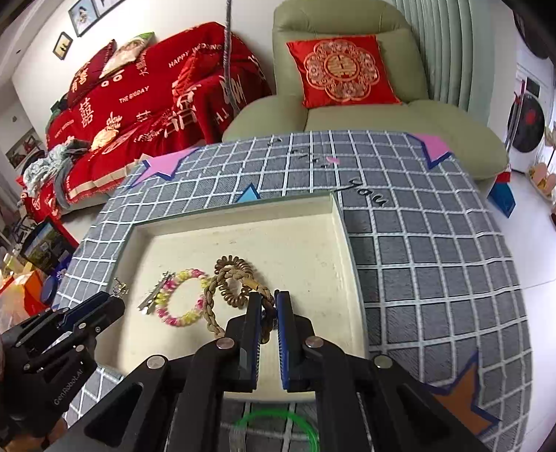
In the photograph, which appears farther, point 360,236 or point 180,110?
point 180,110

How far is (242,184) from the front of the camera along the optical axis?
0.35m

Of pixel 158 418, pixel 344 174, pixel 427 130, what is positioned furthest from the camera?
pixel 427 130

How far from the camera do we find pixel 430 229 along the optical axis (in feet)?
0.78

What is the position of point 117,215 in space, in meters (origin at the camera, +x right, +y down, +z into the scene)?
(-0.315, -0.027, 0.363)

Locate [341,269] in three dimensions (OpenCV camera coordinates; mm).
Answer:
(66, 44, 224)

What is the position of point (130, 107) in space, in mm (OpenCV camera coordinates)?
(-1059, -906, 1232)

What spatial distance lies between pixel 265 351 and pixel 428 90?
129.7 cm

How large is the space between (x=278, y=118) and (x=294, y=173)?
16.24 inches

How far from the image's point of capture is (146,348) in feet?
0.63

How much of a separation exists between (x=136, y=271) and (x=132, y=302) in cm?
4.9

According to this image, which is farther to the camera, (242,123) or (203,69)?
(203,69)

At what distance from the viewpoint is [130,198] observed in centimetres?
40.4

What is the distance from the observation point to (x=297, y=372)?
64 mm

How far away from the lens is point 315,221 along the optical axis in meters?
0.27

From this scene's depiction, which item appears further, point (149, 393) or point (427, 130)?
point (427, 130)

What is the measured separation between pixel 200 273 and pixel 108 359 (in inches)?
6.57

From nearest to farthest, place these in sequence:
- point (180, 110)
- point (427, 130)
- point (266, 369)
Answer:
1. point (266, 369)
2. point (427, 130)
3. point (180, 110)

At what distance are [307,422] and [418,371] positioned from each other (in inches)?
4.26

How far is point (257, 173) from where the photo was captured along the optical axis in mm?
360

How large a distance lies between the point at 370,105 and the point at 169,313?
91.4cm

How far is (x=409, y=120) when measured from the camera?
2.064 ft

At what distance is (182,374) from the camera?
58 mm
